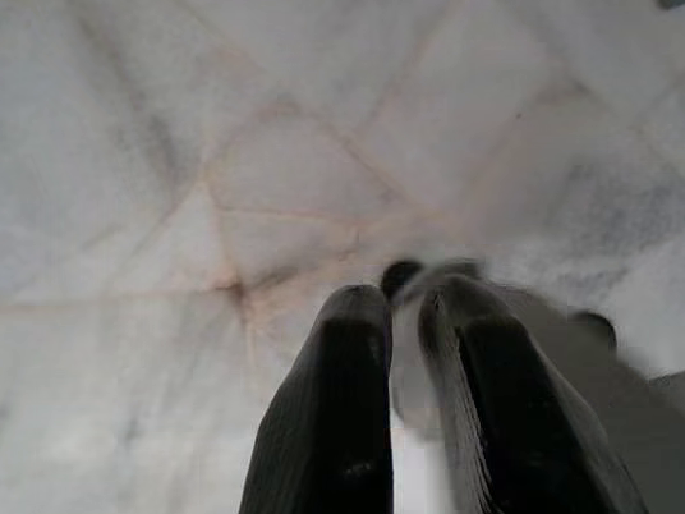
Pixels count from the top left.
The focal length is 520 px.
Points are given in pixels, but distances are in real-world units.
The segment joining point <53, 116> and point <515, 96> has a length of 56 cm.
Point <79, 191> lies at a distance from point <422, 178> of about 42 cm.
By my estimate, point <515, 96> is 63 cm from the camera.
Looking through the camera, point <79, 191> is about 65 cm away.
